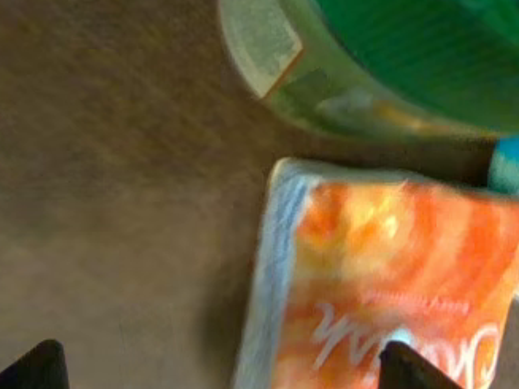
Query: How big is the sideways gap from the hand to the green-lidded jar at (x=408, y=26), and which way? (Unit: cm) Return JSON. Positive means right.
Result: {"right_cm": 1.9}
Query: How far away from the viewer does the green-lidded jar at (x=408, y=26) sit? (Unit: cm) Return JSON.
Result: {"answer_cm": 4.8}
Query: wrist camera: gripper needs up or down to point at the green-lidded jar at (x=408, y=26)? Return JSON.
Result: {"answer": "up"}
